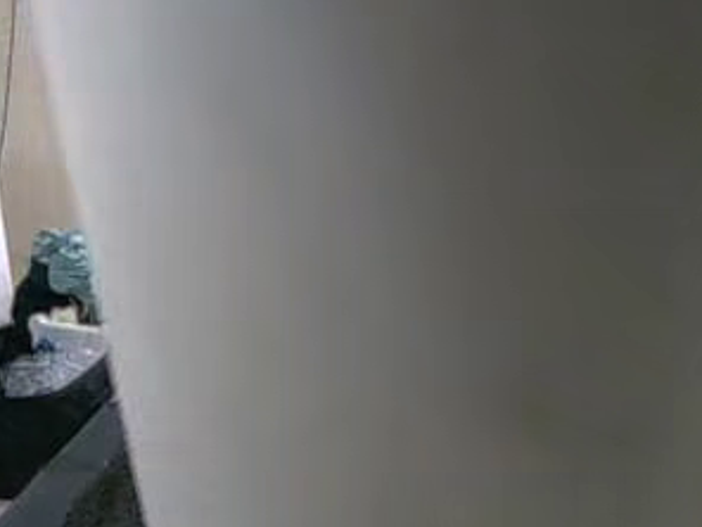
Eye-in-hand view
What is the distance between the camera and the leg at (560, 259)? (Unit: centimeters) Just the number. 4.6
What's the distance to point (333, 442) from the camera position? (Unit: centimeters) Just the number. 5.3
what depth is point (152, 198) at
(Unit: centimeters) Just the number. 5.2
